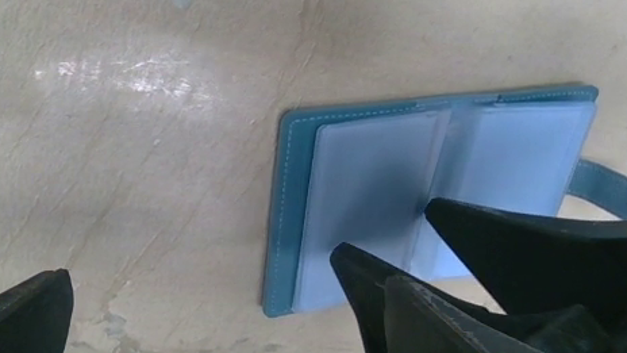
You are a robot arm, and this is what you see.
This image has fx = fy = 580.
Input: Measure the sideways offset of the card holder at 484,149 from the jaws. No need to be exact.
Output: 11 cm right
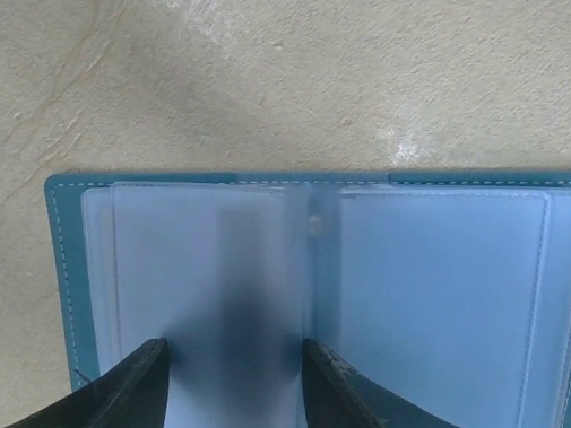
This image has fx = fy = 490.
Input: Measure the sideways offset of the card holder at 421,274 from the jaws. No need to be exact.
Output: 5 cm right
